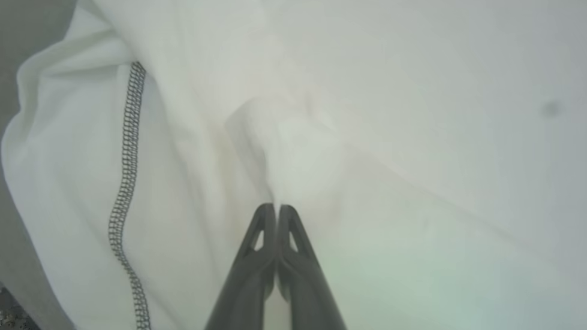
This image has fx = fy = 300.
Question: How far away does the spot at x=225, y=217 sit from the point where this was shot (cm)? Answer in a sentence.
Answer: The spot at x=225, y=217 is at a depth of 13.7 cm.

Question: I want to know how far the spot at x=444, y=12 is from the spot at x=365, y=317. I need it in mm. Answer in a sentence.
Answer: The Euclidean distance from the spot at x=444, y=12 to the spot at x=365, y=317 measures 159 mm.

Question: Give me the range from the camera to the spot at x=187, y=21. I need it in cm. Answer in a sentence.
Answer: The range from the camera to the spot at x=187, y=21 is 16.3 cm.

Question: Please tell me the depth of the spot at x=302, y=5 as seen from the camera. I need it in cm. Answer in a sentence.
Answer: The camera sees the spot at x=302, y=5 at a depth of 17.0 cm.

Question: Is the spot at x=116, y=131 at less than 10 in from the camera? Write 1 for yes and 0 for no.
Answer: 1

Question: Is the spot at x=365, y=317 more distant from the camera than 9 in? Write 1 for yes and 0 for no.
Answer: 0

